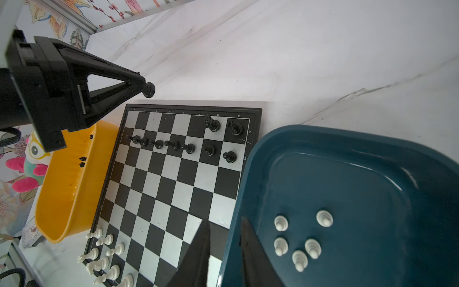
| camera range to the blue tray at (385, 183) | 16.6 centimetres |
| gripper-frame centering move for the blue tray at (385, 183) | right 17.0 centimetres, down 2.9 centimetres |
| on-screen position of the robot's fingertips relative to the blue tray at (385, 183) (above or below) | below |
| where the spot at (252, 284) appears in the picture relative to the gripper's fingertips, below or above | below |
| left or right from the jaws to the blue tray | right |
